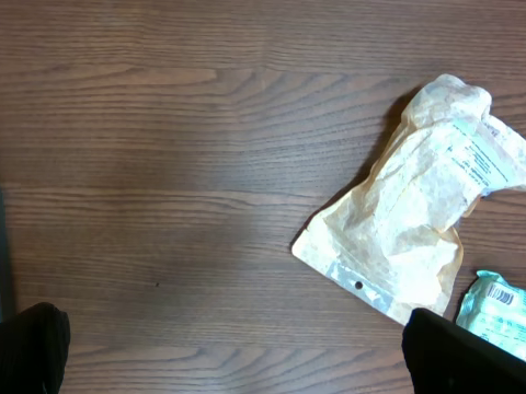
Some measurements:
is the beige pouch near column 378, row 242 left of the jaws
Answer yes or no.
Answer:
No.
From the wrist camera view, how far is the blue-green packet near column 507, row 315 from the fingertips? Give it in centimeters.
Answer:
38
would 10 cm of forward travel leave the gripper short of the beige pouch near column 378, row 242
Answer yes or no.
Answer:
Yes.
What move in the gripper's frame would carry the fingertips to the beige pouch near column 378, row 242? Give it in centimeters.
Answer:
right by 14, down by 11, forward by 21
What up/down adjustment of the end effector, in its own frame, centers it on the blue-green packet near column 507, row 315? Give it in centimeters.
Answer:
down by 19
